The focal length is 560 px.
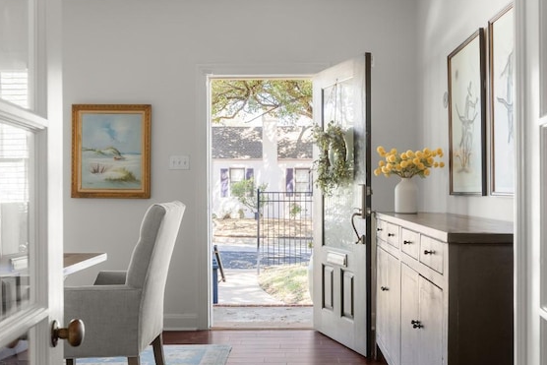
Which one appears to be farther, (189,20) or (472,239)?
(189,20)

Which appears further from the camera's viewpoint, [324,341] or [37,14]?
[324,341]

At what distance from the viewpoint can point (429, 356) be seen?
2.07 meters

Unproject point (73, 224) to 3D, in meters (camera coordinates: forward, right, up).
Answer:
(4.58, -1.62, -0.34)

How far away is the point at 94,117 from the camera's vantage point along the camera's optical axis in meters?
4.53

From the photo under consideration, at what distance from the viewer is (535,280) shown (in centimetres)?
101

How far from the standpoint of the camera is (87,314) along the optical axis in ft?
8.45

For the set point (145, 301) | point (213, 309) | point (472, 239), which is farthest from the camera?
point (213, 309)

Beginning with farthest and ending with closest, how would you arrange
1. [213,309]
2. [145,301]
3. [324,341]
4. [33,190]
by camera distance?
[213,309] → [324,341] → [145,301] → [33,190]

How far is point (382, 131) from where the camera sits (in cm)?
443

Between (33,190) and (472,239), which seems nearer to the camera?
(33,190)

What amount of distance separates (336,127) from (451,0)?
3.64 feet

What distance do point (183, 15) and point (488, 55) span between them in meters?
2.58

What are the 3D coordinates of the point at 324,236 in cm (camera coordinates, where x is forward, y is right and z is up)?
(430, 39, -42)

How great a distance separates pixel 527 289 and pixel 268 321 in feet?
12.8

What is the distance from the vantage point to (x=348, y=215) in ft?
12.9

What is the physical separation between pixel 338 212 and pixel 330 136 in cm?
56

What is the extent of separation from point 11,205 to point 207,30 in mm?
3863

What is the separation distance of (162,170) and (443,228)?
2.93m

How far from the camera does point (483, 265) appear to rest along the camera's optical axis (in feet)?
5.92

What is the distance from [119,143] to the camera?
4.52m

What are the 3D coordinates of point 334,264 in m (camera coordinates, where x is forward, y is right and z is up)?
(4.12, 0.45, -0.60)

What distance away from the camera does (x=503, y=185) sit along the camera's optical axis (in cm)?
263
